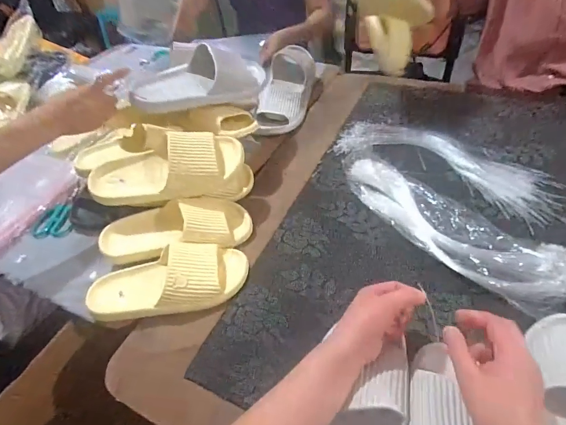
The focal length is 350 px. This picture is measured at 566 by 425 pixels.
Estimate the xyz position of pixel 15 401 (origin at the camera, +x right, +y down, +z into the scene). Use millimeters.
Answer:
(-406, 287, 536)

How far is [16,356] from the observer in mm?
797

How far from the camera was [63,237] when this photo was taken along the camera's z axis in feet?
2.290

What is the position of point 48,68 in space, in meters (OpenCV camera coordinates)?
(-0.703, -0.432, 1.059)

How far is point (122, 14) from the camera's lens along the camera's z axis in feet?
3.574

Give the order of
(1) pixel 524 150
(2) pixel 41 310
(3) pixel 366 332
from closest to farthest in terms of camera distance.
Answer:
(3) pixel 366 332, (1) pixel 524 150, (2) pixel 41 310

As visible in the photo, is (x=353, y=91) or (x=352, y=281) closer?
(x=352, y=281)

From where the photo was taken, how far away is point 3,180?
714 mm

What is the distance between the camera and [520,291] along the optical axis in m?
0.490

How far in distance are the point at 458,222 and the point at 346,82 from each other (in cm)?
62.3

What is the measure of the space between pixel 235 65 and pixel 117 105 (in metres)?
0.238

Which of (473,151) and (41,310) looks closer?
(473,151)

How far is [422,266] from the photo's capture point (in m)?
0.551

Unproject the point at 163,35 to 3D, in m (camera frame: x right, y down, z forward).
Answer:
(-0.401, -0.593, 1.182)

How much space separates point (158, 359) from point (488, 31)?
1102mm

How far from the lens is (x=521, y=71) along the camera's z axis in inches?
36.29

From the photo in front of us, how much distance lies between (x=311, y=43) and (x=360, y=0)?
0.365 m

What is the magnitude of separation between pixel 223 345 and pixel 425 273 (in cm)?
32.2

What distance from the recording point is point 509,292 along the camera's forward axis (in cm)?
49.1

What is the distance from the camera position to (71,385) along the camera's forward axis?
2.030 ft

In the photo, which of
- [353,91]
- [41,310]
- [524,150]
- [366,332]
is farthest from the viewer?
[353,91]

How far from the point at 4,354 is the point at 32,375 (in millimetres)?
307
